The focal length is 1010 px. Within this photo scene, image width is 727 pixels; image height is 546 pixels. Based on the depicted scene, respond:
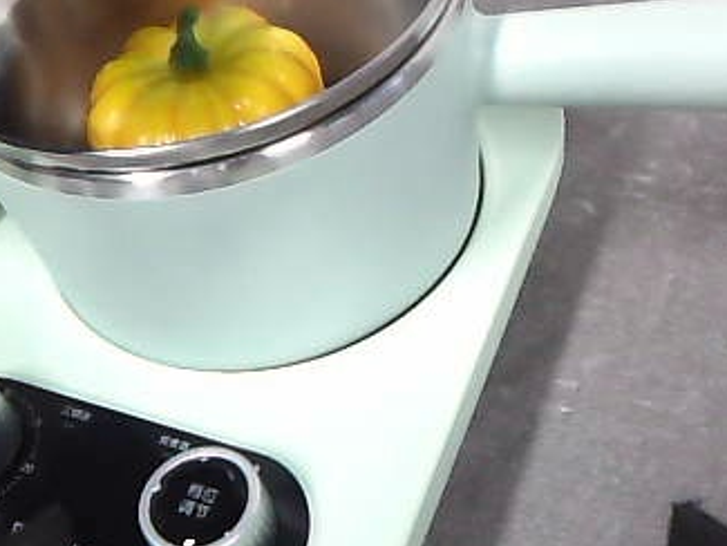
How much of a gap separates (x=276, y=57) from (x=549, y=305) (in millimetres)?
139

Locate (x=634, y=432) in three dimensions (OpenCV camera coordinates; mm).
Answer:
(91, 54, 339)

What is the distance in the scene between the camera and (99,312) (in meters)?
0.311

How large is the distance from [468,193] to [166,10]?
11.8 cm

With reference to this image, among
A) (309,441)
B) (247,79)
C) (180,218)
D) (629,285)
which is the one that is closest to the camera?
(180,218)

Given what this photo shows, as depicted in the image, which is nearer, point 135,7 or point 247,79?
point 247,79

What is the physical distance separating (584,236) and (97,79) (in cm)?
19.2

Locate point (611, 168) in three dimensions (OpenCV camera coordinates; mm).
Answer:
(103, -43, 418)

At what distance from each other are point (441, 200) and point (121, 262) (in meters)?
0.094

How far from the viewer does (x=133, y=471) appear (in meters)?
0.286

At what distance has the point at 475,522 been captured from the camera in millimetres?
326

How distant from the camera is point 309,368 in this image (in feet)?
1.002

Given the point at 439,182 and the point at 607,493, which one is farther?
the point at 607,493

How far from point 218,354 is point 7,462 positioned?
0.067 meters

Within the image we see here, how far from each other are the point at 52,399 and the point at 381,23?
0.154 m

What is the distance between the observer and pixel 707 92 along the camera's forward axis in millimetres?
286

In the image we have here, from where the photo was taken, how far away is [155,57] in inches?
12.81

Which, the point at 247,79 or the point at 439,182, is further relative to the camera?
the point at 247,79

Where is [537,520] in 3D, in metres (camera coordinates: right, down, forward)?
(0.056, 0.080, 0.324)

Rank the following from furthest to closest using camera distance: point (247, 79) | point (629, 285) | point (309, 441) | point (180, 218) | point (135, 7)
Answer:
1. point (629, 285)
2. point (135, 7)
3. point (247, 79)
4. point (309, 441)
5. point (180, 218)

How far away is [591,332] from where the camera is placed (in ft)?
1.207

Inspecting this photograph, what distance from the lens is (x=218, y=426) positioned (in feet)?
0.972

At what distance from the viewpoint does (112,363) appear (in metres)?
0.316
